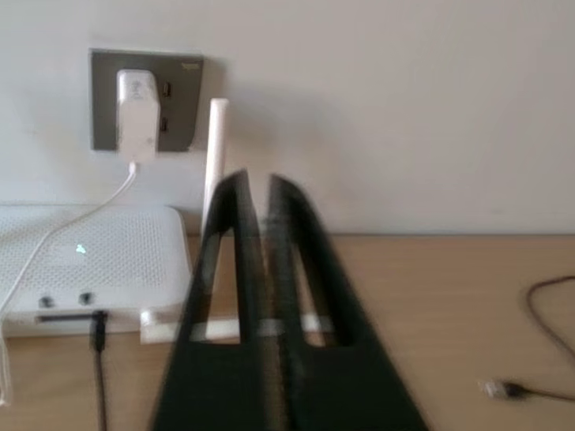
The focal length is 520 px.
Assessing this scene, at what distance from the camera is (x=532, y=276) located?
612mm

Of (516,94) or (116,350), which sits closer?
(116,350)

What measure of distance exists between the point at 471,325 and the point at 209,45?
0.372m

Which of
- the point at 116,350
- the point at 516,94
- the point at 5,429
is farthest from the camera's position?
the point at 516,94

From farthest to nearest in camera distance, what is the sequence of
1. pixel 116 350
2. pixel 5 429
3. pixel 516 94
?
pixel 516 94 > pixel 116 350 > pixel 5 429

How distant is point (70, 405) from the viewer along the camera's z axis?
0.377 m

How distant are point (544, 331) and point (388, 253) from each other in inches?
6.71

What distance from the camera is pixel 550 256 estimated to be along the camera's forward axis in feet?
2.120

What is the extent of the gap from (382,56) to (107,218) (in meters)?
0.294

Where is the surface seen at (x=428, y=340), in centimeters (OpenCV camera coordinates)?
(13.3, 12.0, 50.8)

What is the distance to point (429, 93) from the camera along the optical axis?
1.598 feet

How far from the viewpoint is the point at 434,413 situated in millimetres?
444

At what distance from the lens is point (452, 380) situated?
47.4 cm

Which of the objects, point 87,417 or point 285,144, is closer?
point 87,417

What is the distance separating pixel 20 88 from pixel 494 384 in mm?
484

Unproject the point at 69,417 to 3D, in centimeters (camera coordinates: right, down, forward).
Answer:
(-16.8, 15.7, 36.8)

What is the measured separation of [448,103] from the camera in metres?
0.499

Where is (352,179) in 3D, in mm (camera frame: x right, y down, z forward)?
(64, -37, 529)

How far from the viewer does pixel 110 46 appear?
384mm

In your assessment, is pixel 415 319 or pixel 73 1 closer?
pixel 73 1

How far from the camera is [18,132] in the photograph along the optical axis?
40.8 cm

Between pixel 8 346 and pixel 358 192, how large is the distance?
0.367m

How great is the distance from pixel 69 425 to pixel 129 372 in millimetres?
62
